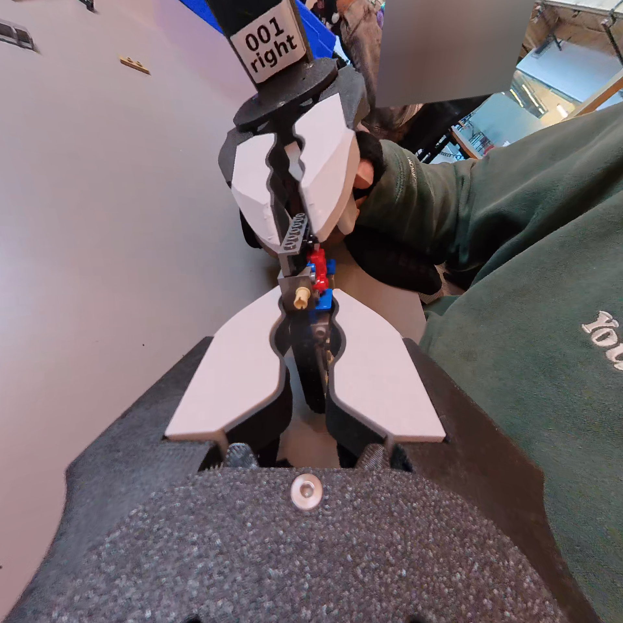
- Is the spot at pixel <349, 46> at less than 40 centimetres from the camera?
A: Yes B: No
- B
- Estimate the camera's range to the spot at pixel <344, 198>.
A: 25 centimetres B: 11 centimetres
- B
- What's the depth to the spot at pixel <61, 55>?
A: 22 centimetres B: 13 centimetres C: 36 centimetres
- A
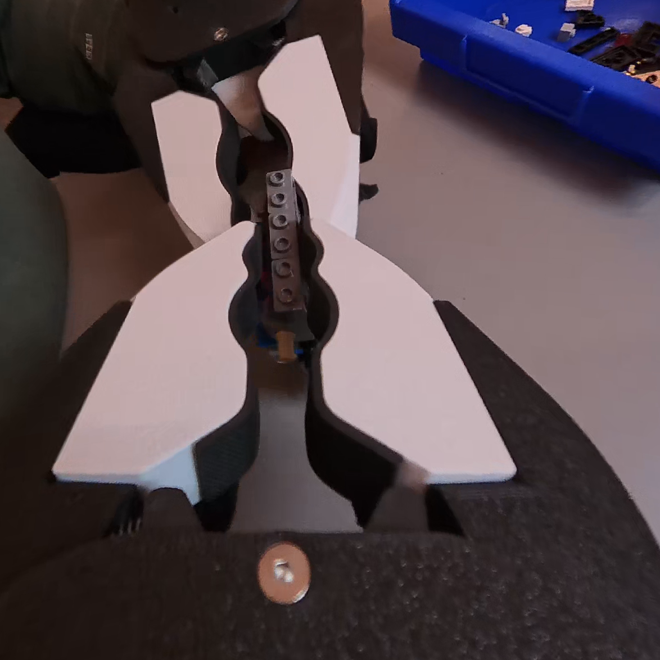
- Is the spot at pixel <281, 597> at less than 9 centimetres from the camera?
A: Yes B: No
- A
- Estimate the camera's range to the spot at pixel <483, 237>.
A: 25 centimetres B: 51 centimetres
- A
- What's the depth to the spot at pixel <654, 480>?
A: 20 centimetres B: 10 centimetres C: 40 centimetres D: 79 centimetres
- A
